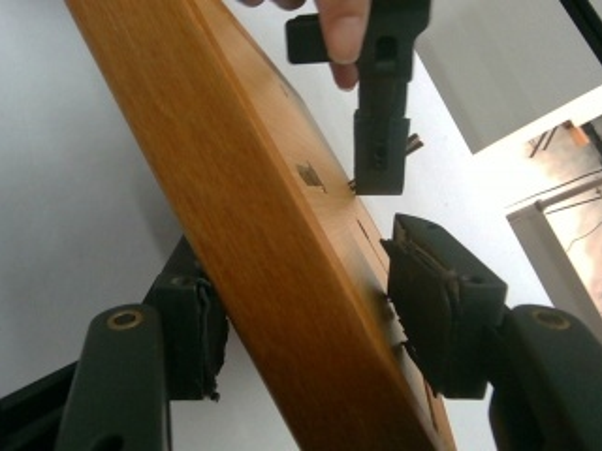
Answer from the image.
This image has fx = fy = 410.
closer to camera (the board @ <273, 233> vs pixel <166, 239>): The board @ <273, 233>
